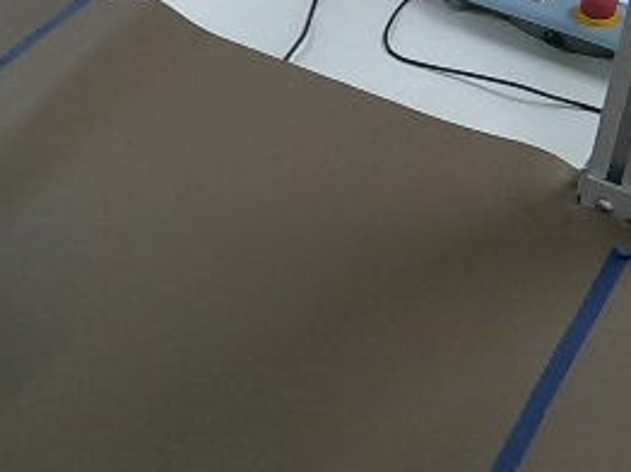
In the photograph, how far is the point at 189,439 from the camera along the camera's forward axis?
52.2cm

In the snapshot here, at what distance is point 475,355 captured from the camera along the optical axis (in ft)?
1.825

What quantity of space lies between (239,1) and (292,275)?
1.396 ft

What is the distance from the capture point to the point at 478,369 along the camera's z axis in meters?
0.551

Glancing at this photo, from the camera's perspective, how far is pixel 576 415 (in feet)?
1.748

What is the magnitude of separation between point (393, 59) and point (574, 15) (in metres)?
0.147

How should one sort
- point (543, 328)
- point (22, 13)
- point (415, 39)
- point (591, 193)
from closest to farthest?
point (543, 328)
point (591, 193)
point (22, 13)
point (415, 39)

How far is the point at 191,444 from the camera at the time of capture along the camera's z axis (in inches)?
20.46

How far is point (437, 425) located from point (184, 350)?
0.421ft

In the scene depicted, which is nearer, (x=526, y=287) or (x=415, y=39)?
(x=526, y=287)

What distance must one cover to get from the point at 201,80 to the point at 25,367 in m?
0.234

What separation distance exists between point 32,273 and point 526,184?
27.9 centimetres

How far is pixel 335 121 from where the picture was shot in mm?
675

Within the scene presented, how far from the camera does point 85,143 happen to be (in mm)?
662

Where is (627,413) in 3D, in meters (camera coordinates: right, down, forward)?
(0.146, 0.082, 0.534)

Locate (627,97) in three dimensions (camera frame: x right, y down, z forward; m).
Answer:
(0.158, -0.070, 0.563)

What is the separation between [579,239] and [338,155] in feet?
0.478

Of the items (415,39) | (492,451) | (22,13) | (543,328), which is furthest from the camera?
(415,39)

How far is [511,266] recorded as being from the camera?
0.596 meters

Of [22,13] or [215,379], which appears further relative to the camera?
[22,13]

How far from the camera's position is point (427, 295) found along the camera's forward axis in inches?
22.95

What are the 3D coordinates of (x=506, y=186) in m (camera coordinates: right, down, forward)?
(0.109, -0.028, 0.637)

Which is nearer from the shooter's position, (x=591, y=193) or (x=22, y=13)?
(x=591, y=193)
